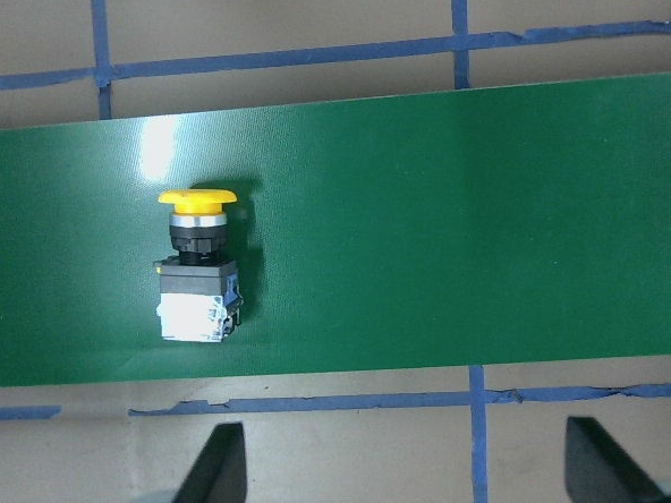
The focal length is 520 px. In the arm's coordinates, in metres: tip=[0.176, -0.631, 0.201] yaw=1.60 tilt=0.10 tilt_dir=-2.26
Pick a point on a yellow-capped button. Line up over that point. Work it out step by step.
Yellow-capped button: at (193, 201)
Spot straight below the gripper: (403, 340)
Error right in the image ≈ -0.109 m
Error up in the image ≈ 0.078 m
Image right, in the arm's axes = (cos(yaw), sin(yaw)) = (cos(1.60), sin(1.60)) = (-0.029, 1.000)
Image up, in the arm's axes = (-sin(yaw), cos(yaw)) = (-1.000, -0.029)
Move = error right × image right + error up × image up = -0.109 × (-0.029, 1.000) + 0.078 × (-1.000, -0.029) = (-0.075, -0.111) m
Target = tip + move = (0.176, -0.631) + (-0.075, -0.111) = (0.101, -0.742) m
Distance to move = √((-0.075)² + (-0.111)²) = 0.134 m
Lined up before moving (within 0.02 m)? 0.134 ≥ 0.02, so no
